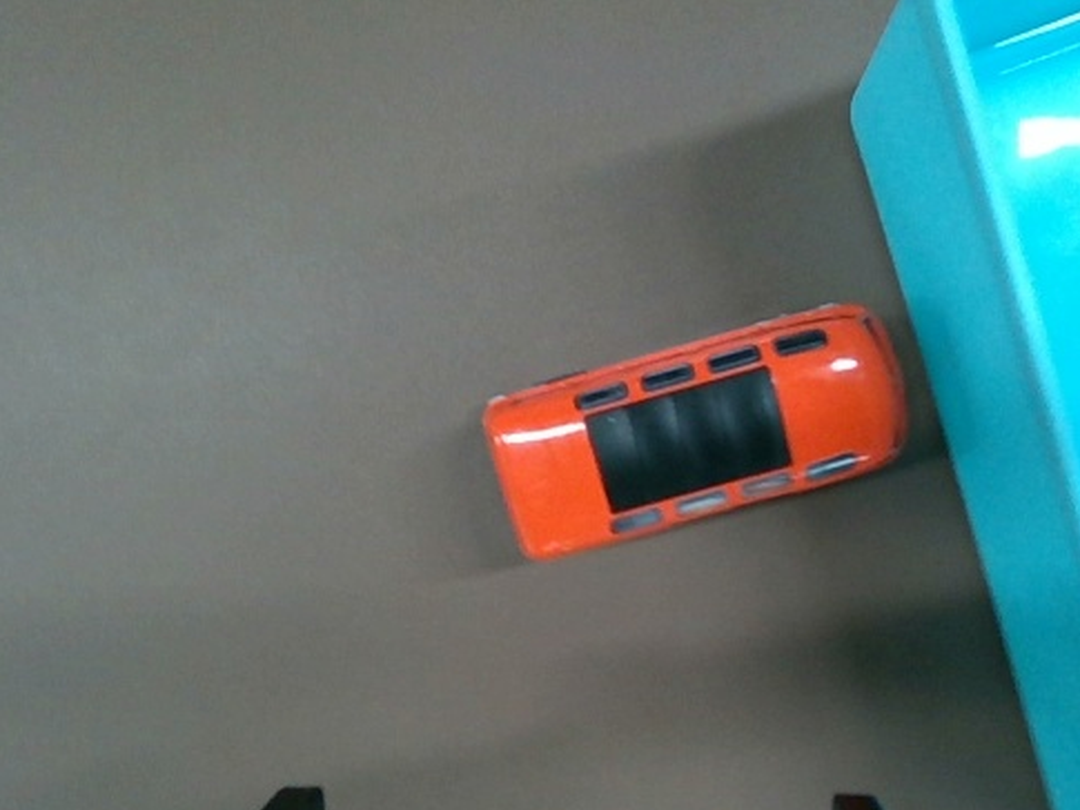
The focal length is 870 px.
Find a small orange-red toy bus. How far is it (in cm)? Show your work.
Pixel: (773, 408)
Opposite edges: (502, 483), (899, 375)
Span in the image = √((899 − 502)² + (483 − 375)²) = 411 px
Physical span ≈ 11.3 cm
Depth = focal length × physical span / span in the image = 870 × 11.3 / 411 = 23.9 cm
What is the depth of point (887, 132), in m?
0.234
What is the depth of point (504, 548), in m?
0.287
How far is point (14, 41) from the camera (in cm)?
26.1
